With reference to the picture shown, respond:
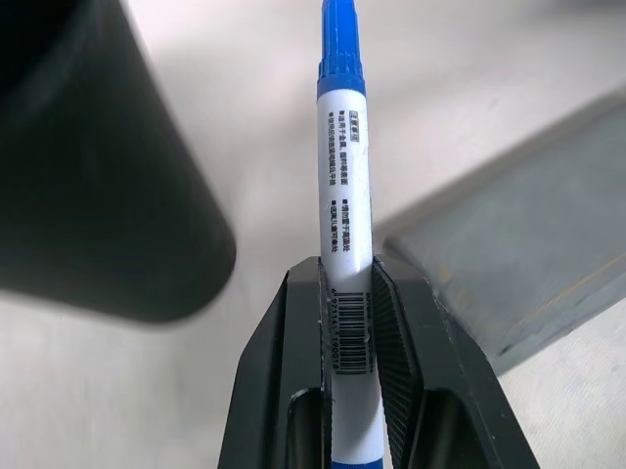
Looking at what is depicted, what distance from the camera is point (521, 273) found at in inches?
6.29

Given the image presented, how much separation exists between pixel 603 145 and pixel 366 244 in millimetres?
155

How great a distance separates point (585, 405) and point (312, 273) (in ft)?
0.42

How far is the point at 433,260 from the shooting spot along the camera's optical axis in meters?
0.16

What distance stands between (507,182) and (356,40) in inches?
4.08

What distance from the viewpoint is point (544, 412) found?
14.3 cm

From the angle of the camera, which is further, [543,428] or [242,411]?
[543,428]

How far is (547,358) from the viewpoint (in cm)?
15.0

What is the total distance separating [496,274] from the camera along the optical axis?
160mm

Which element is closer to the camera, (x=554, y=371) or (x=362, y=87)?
(x=362, y=87)

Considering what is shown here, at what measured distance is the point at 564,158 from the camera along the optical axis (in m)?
0.18

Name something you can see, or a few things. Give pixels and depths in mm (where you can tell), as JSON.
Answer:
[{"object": "cup", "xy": [88, 176]}, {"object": "marker", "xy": [342, 186], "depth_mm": 100}]

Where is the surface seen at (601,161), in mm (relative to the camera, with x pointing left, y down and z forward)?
(-134, -35, 176)

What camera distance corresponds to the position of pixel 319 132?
108 millimetres

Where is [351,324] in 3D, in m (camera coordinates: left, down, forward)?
(-0.009, 0.021, 0.090)

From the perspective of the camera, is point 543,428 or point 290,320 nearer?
point 290,320

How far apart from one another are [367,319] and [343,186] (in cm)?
3.4

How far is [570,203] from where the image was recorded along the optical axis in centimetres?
17.0
